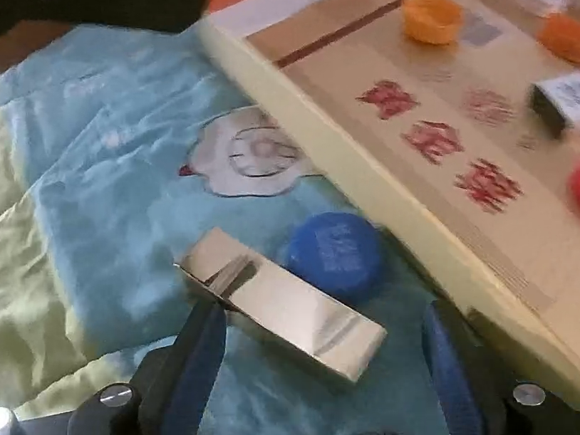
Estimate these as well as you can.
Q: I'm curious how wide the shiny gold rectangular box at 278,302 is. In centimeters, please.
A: about 1.8 centimeters
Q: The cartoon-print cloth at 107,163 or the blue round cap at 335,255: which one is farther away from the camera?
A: the cartoon-print cloth
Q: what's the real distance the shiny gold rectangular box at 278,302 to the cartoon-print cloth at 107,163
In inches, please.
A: about 3.9 inches
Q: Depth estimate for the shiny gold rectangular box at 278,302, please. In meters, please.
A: about 0.116 meters
